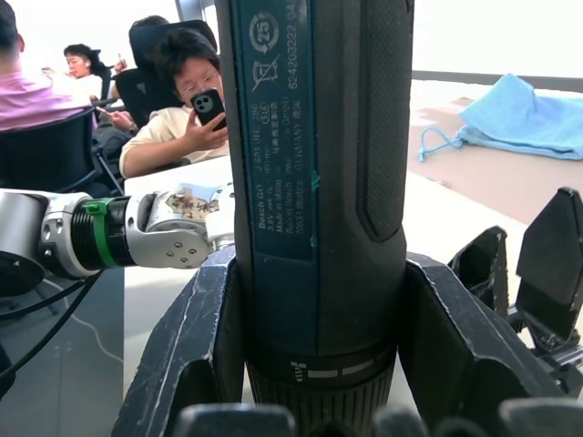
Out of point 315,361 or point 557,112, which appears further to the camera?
point 557,112

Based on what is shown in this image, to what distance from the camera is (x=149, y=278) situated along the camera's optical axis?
1.158 ft

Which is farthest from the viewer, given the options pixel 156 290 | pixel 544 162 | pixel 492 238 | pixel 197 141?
pixel 197 141

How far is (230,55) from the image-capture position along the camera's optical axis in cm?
6.2

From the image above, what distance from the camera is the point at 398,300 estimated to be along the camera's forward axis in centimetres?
7.7

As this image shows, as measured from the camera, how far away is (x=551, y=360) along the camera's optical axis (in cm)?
15.8

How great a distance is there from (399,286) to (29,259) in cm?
28.1

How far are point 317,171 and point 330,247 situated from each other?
14 millimetres

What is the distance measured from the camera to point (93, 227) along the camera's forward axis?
0.871 feet

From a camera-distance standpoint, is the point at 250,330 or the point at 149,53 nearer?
the point at 250,330

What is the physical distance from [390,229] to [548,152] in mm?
532

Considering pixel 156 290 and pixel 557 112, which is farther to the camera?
pixel 557 112

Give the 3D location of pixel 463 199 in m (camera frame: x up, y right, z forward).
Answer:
(0.017, 0.192, 0.409)

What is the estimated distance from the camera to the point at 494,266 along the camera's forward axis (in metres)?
0.147

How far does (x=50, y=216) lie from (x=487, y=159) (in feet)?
1.704

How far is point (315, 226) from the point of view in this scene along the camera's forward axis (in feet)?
0.208

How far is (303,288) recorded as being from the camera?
0.222 ft

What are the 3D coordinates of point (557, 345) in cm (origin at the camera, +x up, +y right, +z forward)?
(-5.9, 11.8, 16.0)

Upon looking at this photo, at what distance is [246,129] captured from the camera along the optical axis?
64mm

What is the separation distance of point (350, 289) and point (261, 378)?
3.4cm

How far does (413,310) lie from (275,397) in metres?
0.037

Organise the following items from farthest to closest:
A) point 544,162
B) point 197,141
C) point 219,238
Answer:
point 197,141, point 544,162, point 219,238

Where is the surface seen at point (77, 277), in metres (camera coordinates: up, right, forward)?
(-0.050, -0.172, 0.281)
